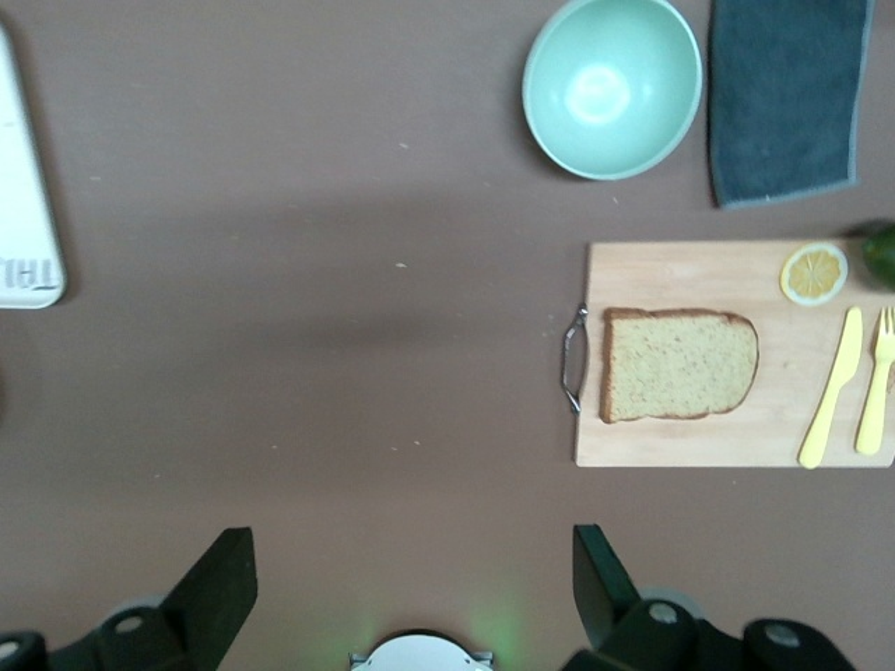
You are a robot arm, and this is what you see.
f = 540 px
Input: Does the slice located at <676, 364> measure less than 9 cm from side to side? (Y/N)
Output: N.
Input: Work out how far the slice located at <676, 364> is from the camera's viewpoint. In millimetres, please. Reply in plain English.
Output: From the viewpoint of this photo, the slice located at <676, 364> is 528 mm away.
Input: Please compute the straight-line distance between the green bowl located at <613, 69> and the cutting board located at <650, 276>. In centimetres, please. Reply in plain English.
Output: The real-world distance between the green bowl located at <613, 69> and the cutting board located at <650, 276> is approximately 18.2 cm.
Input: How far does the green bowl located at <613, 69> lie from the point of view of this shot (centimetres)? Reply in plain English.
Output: The camera sees the green bowl located at <613, 69> at a depth of 44.2 cm.
